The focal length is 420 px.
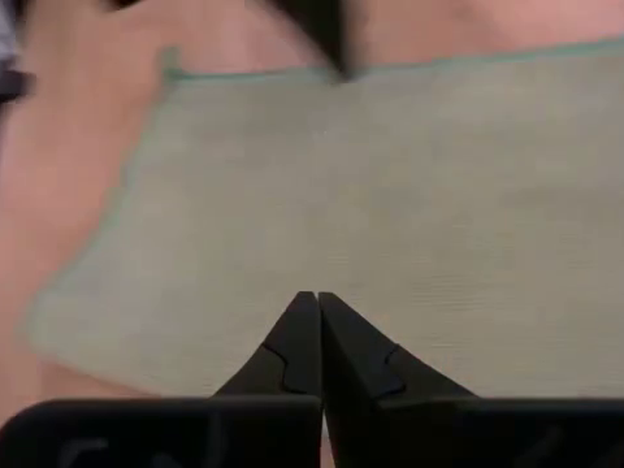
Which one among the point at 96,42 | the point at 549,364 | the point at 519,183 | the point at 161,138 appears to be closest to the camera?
the point at 549,364

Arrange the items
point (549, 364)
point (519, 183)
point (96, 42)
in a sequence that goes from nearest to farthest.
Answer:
point (549, 364), point (519, 183), point (96, 42)

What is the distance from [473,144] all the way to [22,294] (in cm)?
26.5

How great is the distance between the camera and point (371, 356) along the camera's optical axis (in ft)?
0.23

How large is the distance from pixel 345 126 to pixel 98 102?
18.5 cm

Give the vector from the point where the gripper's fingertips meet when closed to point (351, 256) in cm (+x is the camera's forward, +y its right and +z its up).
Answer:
(10.3, 1.6, 0.8)

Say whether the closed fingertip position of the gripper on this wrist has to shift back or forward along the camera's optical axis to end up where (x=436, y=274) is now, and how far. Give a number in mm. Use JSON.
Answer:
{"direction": "forward", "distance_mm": 93}

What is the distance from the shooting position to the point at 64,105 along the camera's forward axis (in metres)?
0.30

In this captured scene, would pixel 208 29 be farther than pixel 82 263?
Yes

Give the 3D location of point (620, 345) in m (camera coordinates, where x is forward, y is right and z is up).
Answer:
(0.178, 0.125, -0.045)

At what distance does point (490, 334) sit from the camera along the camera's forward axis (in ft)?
0.61

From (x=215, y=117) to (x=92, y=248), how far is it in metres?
0.11

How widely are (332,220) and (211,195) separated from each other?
7.3cm

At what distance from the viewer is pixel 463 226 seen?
21.3 centimetres

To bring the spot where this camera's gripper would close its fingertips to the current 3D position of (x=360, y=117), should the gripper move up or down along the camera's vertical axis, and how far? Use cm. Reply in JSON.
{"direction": "up", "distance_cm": 8.9}

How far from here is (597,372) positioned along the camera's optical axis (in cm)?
17.4

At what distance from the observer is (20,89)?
320mm

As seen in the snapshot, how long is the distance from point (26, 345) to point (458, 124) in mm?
264

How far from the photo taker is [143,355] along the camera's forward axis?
20.1 cm

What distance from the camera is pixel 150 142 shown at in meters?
0.27

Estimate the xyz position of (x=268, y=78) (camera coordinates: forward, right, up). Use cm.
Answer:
(28.5, -3.0, 10.5)

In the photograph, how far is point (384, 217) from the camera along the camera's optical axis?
0.725ft

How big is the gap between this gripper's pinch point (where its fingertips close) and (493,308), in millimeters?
113

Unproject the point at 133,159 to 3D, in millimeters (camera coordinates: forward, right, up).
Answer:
(267, -116, 49)

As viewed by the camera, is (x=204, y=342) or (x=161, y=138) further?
(x=161, y=138)

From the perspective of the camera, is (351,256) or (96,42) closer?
(351,256)

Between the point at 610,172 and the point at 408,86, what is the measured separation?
0.12 m
